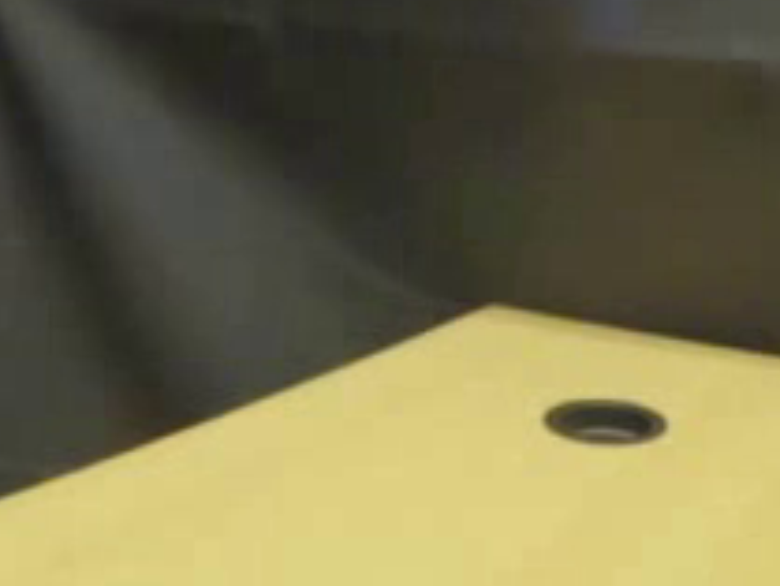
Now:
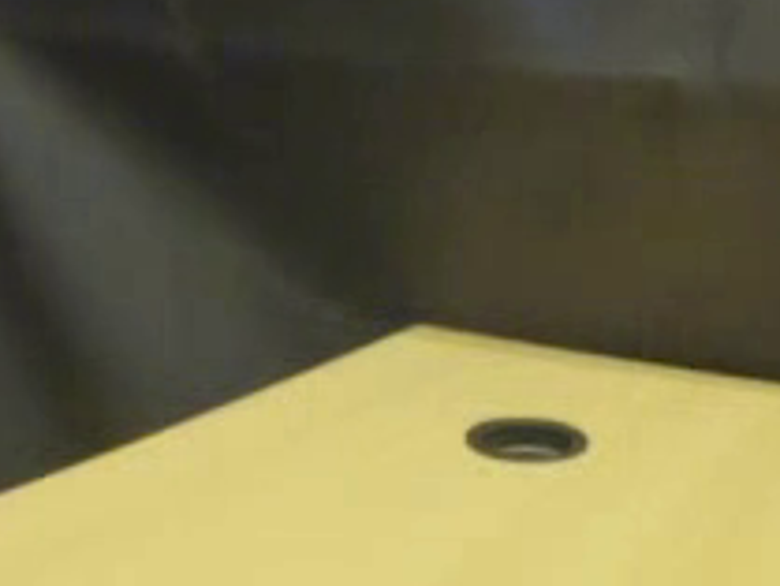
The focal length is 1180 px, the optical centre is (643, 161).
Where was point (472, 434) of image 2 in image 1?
[548, 417]
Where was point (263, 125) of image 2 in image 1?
[338, 105]
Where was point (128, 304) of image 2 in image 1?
[201, 283]
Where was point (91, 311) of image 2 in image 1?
[163, 290]
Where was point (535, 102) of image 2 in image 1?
[615, 85]
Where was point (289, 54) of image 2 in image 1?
[366, 34]
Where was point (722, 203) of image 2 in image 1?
out of view
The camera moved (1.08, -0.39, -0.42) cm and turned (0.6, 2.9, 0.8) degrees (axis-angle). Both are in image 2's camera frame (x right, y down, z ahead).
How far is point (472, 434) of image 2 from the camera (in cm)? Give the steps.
Match in image 1: (548, 417)
Lens distortion: too large to triangulate
Depth ≈ 56.3 cm
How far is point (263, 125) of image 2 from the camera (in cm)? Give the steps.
Match in image 1: (338, 105)
Lens distortion: too large to triangulate
Depth ≈ 72.5 cm
